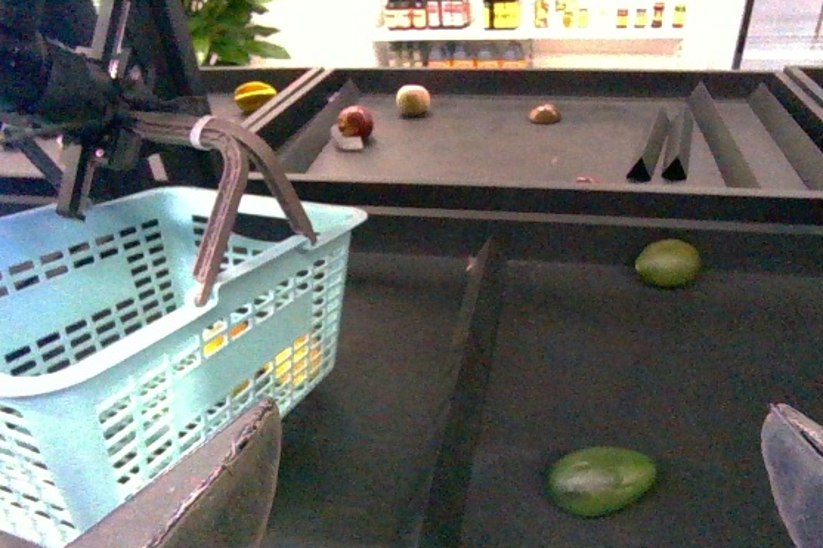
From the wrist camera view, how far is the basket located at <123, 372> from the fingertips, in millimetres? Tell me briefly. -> 346 mm from the fingertips.
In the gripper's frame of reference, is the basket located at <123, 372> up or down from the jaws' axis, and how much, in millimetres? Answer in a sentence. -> It's 156 mm down in the gripper's frame.
